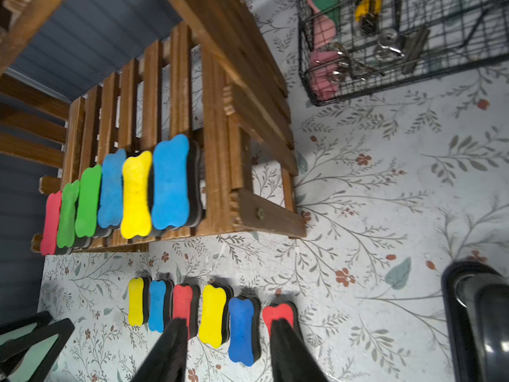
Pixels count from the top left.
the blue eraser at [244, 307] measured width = 3.5 cm
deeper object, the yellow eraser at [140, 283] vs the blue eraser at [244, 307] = the yellow eraser
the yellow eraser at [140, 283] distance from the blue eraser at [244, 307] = 20.9 cm
